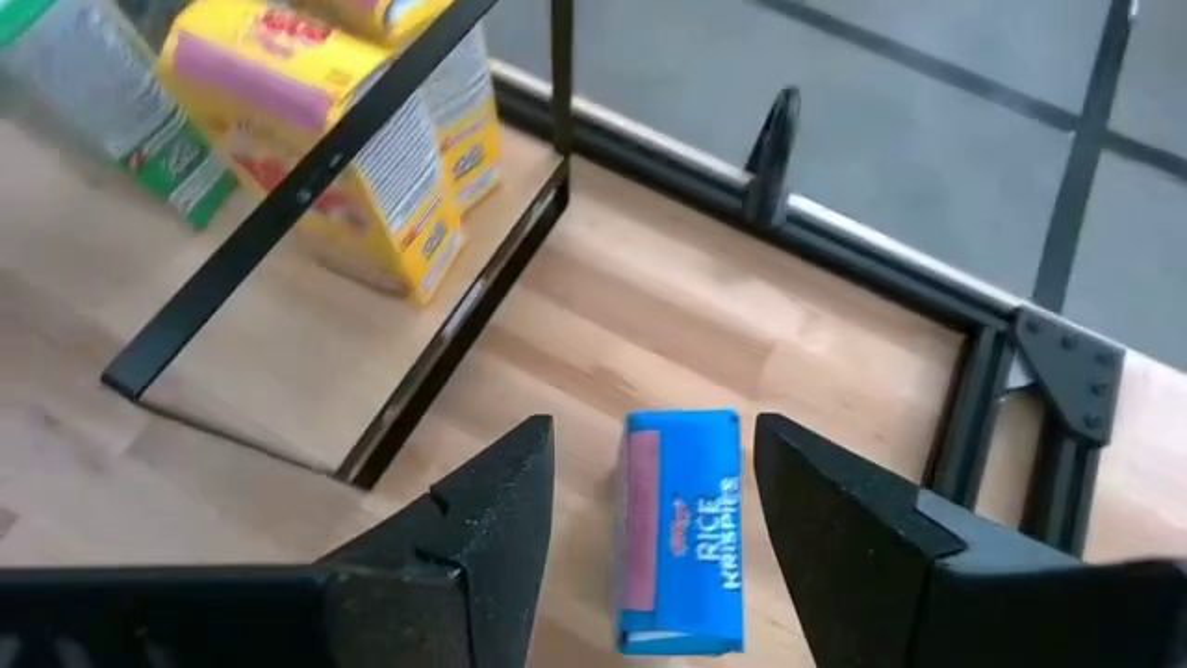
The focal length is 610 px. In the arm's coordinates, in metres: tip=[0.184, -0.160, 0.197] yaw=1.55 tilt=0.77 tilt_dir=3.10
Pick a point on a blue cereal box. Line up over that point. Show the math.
Blue cereal box: at (677, 540)
Where the gripper would land: (630, 504)
Error right in the image ≈ 0.014 m
Error up in the image ≈ -0.011 m
Image right, in the arm's axes = (cos(yaw), sin(yaw)) = (cos(1.55), sin(1.55)) = (0.021, 1.000)
Image up, in the arm's axes = (-sin(yaw), cos(yaw)) = (-1.000, 0.021)
Move = error right × image right + error up × image up = 0.014 × (0.021, 1.000) + (-0.011) × (-1.000, 0.021) = (0.011, 0.014) m
Target = tip + move = (0.184, -0.160) + (0.011, 0.014) = (0.195, -0.146) m
Length of the move = √(0.011² + 0.014²) = 0.018 m
Lined up before the move (within 0.02 m)? 0.018 < 0.02, so yes
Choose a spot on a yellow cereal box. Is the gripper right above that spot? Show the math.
Yellow cereal box: at (266, 73)
Where the gripper would land: (630, 504)
Error right in the image ≈ -0.114 m
Error up in the image ≈ 0.119 m
Image right, in the arm's axes = (cos(yaw), sin(yaw)) = (cos(1.55), sin(1.55)) = (0.021, 1.000)
Image up, in the arm's axes = (-sin(yaw), cos(yaw)) = (-1.000, 0.021)
Move = error right × image right + error up × image up = -0.114 × (0.021, 1.000) + 0.119 × (-1.000, 0.021) = (-0.121, -0.112) m
Target = tip + move = (0.184, -0.160) + (-0.121, -0.112) = (0.063, -0.272) m
Length of the move = √((-0.121)² + (-0.112)²) = 0.165 m
Lined up (within 0.02 m)? 0.165 ≥ 0.02, so no
